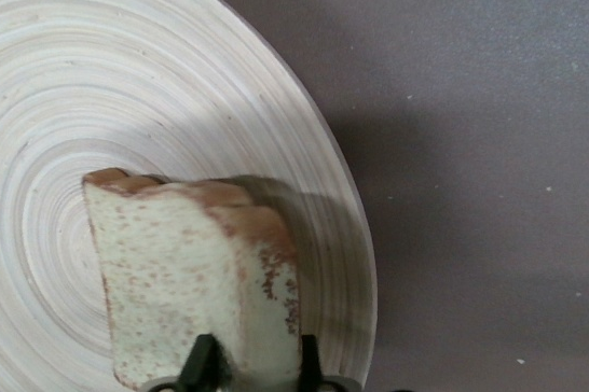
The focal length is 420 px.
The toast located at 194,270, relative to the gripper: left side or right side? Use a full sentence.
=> Compared with the jaws, the toast located at 194,270 is off to the left.
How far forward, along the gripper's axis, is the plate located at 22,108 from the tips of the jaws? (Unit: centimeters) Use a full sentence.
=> The along-axis distance from the fingertips to the plate located at 22,108 works out to 6.4 centimeters.
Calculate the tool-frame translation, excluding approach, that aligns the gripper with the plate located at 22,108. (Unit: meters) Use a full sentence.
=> The sideways and vertical offset from the gripper's axis to the plate located at 22,108 is 0.123 meters left and 0.104 meters up.
